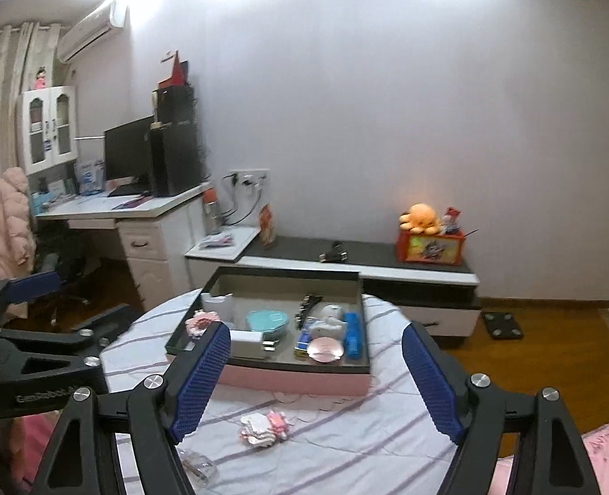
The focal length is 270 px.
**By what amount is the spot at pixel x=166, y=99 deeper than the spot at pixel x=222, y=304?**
About 69.5 centimeters

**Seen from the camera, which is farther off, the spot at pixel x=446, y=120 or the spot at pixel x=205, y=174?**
The spot at pixel x=205, y=174

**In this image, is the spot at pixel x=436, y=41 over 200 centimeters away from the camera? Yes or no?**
No

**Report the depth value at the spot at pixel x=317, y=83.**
About 124.4 centimeters

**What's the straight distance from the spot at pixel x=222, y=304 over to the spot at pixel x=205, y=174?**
About 133.4 centimeters

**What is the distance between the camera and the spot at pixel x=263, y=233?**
About 145.0 centimeters

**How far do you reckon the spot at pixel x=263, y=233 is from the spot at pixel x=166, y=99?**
About 90.1 centimeters

